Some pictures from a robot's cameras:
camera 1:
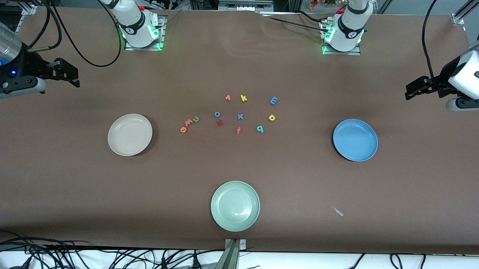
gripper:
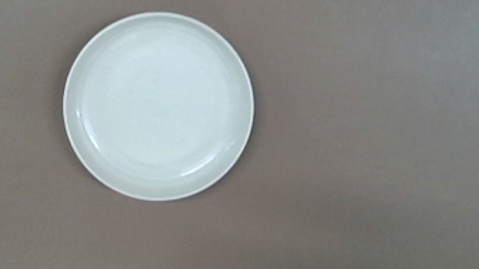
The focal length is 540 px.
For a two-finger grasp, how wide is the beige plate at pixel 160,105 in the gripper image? 8.0 inches
